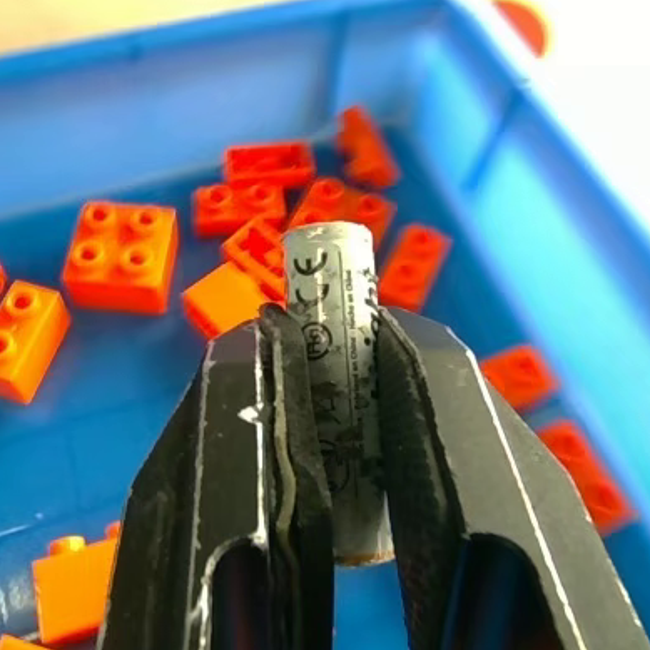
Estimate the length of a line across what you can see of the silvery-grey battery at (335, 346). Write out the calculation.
Physical size: about 4.6 cm
Endpoints: (327, 224), (351, 563)
Size in pixels = sqrt((351 - 327)^2 + (563 - 224)^2) = 340 px
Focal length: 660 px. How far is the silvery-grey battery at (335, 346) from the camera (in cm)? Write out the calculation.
Depth = focal length * physical size / size in pixels = 660 * 4.6 / 340 = 8.9 cm
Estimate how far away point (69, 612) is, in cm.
15.4
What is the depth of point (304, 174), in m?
0.234
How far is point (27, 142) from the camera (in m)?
0.212
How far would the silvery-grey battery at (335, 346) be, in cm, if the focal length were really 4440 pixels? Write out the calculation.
Depth = focal length * physical size / size in pixels = 4440 * 4.6 / 340 = 60.1 cm
